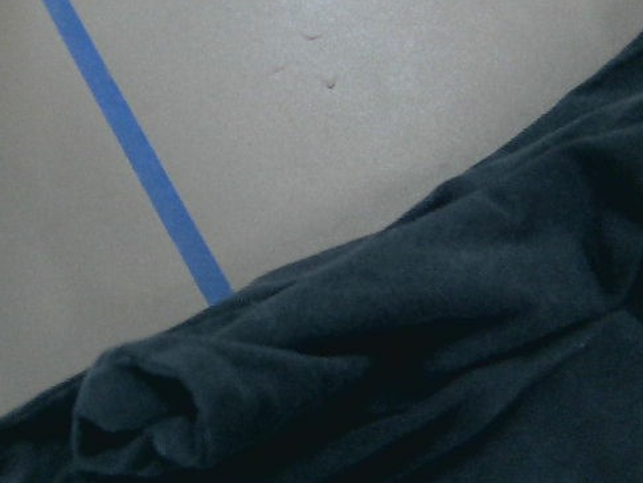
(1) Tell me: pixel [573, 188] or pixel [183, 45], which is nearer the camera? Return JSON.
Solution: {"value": "pixel [573, 188]"}
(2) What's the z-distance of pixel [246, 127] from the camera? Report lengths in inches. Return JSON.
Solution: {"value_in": 8.9}
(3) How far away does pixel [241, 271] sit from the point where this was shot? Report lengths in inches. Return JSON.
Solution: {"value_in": 8.4}
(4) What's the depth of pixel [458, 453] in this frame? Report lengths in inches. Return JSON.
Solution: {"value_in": 8.0}
